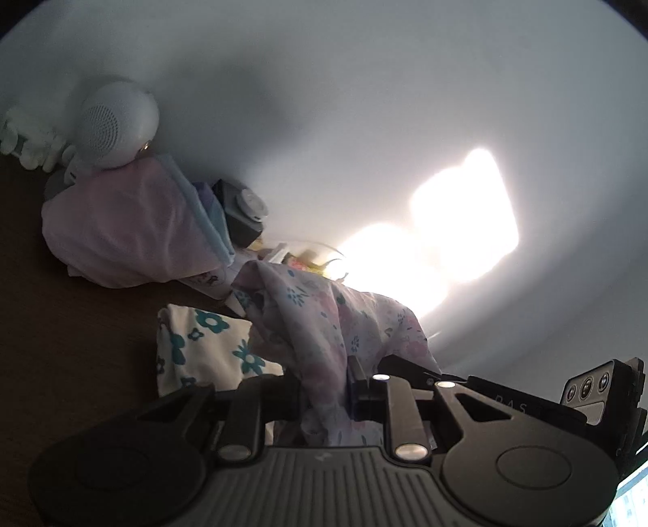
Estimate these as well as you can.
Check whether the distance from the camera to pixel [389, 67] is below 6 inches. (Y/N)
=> N
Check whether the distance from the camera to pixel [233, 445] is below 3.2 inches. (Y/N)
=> Y
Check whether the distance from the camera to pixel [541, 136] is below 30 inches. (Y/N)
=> Y
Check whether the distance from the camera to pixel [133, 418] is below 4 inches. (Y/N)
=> Y
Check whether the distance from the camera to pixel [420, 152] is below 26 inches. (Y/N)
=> Y
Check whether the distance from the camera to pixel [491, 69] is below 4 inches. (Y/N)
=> N
